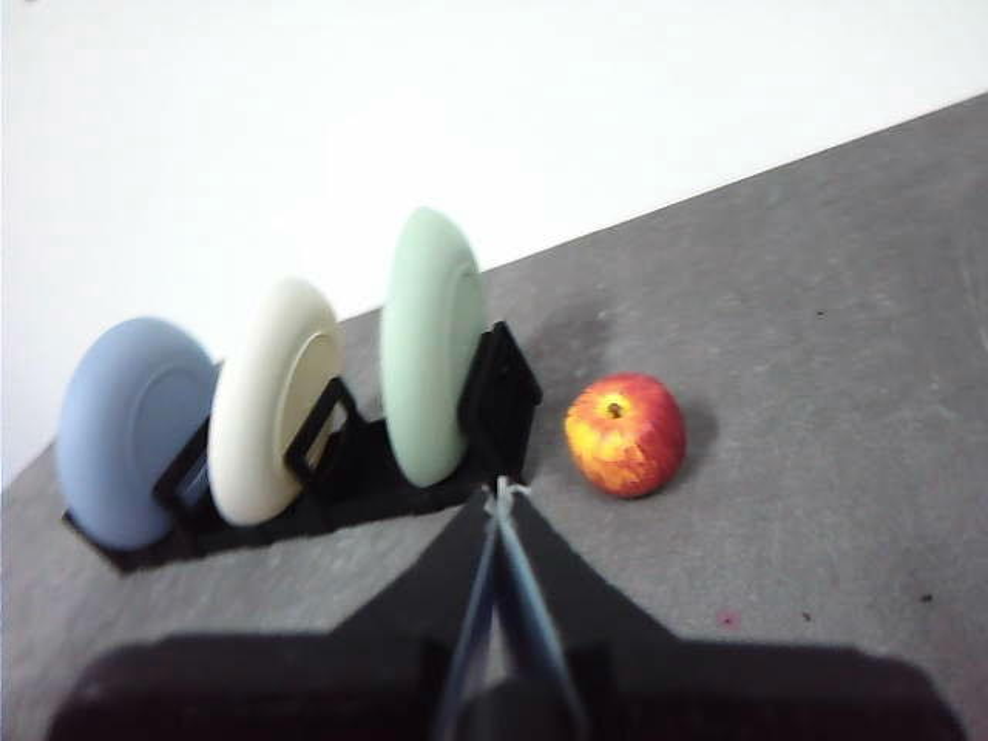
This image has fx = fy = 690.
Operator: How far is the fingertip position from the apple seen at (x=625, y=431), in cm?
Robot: 27.6 cm.
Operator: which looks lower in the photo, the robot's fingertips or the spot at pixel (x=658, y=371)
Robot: The robot's fingertips.
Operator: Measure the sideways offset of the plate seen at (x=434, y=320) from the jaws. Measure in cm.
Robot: Left: 4.2 cm.
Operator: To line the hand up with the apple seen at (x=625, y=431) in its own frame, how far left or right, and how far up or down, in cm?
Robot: Right: 7.0 cm; down: 10.7 cm.
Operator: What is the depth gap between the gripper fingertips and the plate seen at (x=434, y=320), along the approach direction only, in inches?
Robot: 11.2 in.
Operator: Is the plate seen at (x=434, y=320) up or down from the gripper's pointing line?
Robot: Down.
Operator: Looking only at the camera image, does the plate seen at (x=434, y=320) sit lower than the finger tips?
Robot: No.
